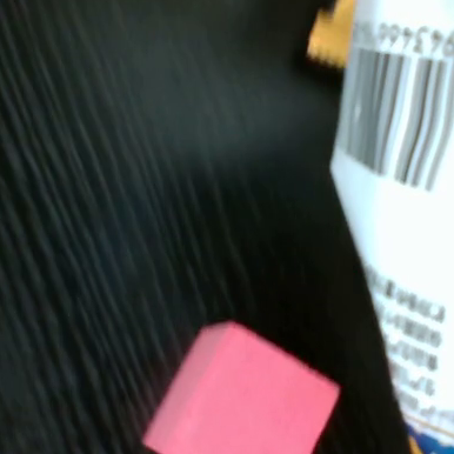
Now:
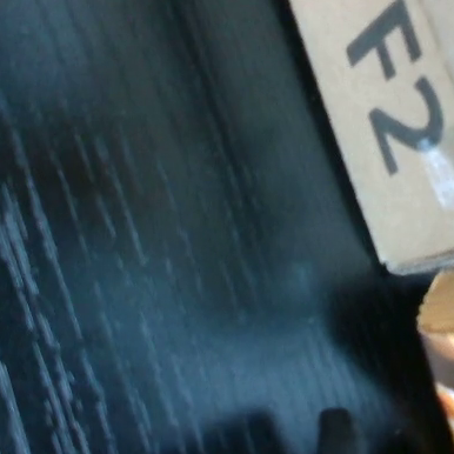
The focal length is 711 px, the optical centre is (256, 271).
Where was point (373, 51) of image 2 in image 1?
out of view
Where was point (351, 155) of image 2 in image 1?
out of view
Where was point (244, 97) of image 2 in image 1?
out of view
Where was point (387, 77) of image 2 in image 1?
out of view
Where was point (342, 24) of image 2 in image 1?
out of view
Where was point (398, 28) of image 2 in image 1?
out of view
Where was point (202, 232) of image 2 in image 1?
out of view
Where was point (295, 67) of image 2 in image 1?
out of view
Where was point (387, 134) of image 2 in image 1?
out of view
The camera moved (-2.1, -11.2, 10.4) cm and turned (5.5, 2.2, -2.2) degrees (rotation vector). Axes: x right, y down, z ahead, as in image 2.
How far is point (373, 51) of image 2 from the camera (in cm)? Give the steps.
In image 1: out of view, so can't triangulate
Depth by eye ≈ 12.7 cm
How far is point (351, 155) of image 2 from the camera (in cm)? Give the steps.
In image 1: out of view, so can't triangulate
Depth by eye ≈ 14.2 cm
